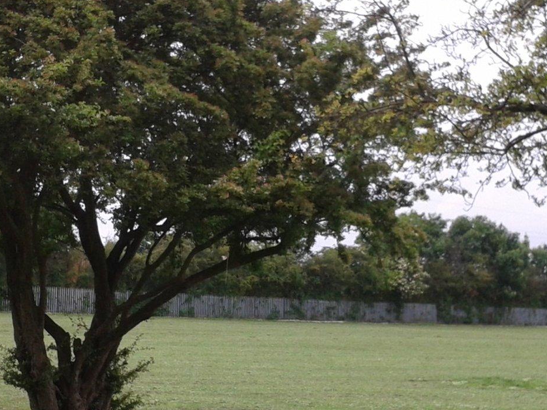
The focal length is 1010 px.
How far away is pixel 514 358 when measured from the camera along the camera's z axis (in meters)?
47.3

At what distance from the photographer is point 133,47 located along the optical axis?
13994 mm

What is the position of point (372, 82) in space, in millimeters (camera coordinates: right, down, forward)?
(1026, -1272, 10571)

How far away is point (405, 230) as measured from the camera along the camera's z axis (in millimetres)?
14612

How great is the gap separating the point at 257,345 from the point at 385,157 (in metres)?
34.7

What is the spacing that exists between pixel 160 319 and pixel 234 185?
52.6 metres

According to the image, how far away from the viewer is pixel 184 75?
13.7 m

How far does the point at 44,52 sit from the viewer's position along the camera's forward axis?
11.9m

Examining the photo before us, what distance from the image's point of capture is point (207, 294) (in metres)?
72.8

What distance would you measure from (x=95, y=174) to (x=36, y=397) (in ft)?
12.3

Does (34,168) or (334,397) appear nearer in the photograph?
(34,168)

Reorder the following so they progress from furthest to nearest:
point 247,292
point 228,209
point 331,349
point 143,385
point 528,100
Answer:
point 247,292, point 331,349, point 143,385, point 228,209, point 528,100

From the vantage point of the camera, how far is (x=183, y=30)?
13541mm

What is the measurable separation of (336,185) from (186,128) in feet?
7.10

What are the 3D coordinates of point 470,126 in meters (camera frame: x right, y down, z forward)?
(1.69, -0.67, 8.75)

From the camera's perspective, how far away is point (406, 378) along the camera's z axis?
33748mm

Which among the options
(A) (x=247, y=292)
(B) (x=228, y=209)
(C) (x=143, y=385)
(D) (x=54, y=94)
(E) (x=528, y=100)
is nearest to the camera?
(E) (x=528, y=100)

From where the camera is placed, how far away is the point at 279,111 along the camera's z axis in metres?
14.2

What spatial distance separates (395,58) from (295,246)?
5394 millimetres

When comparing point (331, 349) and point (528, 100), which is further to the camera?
point (331, 349)

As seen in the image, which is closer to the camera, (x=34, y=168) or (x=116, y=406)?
(x=34, y=168)

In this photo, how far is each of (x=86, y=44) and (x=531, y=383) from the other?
25.3 metres

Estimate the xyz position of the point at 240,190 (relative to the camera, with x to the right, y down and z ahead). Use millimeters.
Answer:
(-415, -176, 12374)
